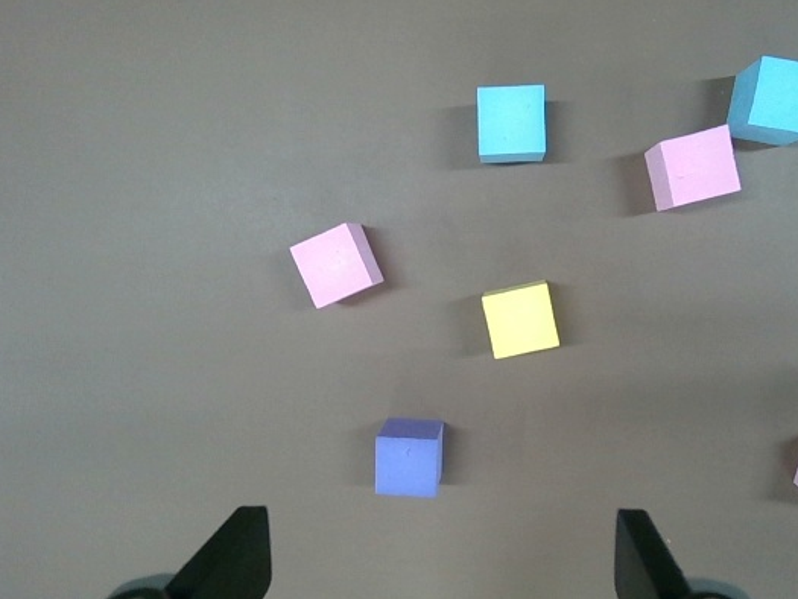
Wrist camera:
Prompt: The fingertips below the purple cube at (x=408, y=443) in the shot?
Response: yes

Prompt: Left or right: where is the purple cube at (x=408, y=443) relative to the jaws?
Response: left

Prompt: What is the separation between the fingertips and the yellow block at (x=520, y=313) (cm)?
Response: 39

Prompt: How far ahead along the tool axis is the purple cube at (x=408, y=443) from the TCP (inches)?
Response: 16

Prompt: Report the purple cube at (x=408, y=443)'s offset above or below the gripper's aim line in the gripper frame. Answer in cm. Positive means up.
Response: -9

